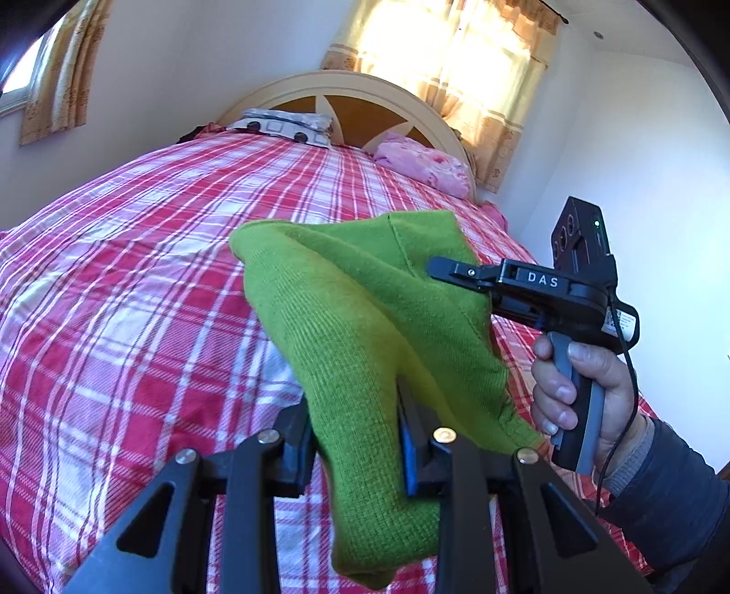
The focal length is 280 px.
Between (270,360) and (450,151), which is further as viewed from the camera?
(450,151)

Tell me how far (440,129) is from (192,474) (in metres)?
1.982

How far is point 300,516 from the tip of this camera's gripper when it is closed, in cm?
10.5

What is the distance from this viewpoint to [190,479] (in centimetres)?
5.3

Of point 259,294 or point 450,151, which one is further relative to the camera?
point 450,151

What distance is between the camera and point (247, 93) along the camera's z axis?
1.294m

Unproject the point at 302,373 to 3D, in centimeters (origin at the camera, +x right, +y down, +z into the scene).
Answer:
(-1.9, 2.2, 9.8)

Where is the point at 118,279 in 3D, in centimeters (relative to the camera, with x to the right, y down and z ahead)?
(-26.2, -3.5, 22.3)

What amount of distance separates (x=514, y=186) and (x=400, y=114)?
3.465ft

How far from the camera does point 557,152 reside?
5.122ft

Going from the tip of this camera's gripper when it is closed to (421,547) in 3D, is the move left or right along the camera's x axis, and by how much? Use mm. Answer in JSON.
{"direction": "right", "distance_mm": 20}

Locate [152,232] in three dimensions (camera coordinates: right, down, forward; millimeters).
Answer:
(-288, -112, 306)

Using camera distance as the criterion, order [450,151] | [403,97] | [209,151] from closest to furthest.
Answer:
[209,151] → [403,97] → [450,151]

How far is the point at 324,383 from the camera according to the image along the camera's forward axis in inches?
3.64

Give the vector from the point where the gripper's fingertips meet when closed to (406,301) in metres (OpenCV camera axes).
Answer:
(0.031, -0.041, 0.037)

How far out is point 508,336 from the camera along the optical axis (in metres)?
0.379

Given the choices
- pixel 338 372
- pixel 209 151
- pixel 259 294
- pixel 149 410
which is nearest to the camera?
pixel 338 372

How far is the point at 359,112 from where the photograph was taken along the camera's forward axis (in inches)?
56.30

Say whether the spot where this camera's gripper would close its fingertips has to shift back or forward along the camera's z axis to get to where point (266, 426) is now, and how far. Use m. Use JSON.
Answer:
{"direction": "forward", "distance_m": 0.050}

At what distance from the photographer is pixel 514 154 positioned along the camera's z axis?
5.284ft

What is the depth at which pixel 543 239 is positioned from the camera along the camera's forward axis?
1.816 metres

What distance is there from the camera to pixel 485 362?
168mm

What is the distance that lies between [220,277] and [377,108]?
66.83 inches

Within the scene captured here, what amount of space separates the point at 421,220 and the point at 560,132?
2.415 m

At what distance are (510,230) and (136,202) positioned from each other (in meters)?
2.423

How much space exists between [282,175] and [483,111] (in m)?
1.688

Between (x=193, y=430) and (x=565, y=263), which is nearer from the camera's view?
(x=193, y=430)
